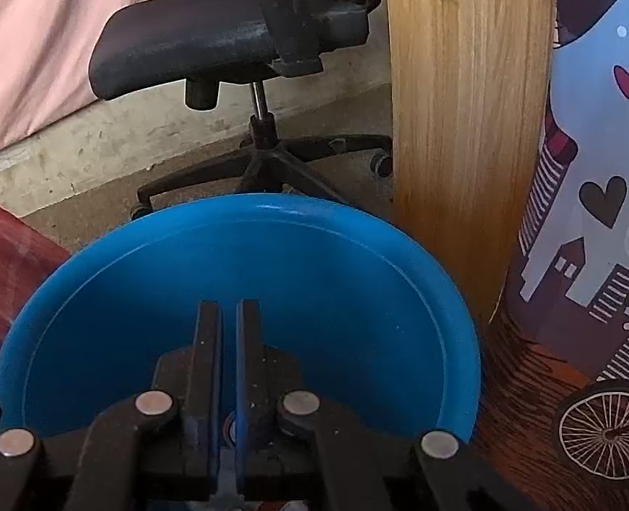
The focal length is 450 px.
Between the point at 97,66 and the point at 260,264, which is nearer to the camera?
the point at 260,264

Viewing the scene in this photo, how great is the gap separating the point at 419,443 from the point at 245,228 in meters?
0.260

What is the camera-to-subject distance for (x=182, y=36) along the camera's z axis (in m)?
0.525

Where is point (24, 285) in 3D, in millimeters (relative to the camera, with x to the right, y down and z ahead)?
(-247, 32, 324)

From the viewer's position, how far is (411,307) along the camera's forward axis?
0.267m

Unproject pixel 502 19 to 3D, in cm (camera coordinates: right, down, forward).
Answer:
(22.6, -25.4, 42.0)

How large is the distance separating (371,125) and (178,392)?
4.289ft

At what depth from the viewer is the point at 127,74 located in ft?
1.694

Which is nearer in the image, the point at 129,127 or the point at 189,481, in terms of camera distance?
the point at 189,481

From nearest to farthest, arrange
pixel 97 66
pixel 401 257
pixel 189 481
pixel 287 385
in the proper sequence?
pixel 189 481 < pixel 287 385 < pixel 401 257 < pixel 97 66

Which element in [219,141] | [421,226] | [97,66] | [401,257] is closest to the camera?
[401,257]

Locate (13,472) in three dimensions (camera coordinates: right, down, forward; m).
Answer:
(-0.047, 0.038, 0.054)

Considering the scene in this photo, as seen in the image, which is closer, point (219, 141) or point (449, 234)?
point (449, 234)

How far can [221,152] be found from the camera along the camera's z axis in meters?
1.279

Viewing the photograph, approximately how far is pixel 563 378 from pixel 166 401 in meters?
0.275

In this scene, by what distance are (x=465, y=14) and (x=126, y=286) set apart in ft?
1.569

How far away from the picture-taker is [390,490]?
2.88 inches

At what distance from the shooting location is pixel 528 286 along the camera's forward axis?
0.255m

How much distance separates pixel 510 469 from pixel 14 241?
488mm

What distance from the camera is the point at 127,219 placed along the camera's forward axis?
1.068 meters

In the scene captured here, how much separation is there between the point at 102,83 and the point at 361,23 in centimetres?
38.1

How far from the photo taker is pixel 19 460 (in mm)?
57

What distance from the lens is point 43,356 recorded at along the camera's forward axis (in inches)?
9.07
